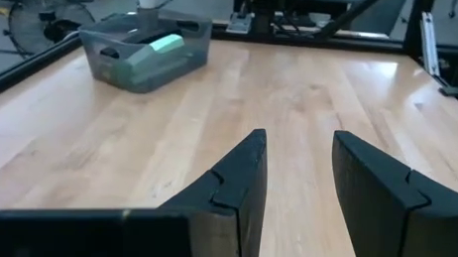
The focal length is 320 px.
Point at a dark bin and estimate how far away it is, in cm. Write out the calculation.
Position in the image: (147, 64)
Endpoints: (87, 57), (209, 46)
Span in pixels = sqrt((209 - 87)^2 + (57 - 46)^2) = 122 px
Real span ≈ 20.2 cm
Distance = focal length * real span / span in pixels = 320 * 20.2 / 122 = 53.0 cm
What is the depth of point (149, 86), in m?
0.494
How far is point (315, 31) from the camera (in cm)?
76.0
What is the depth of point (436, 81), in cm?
63.0
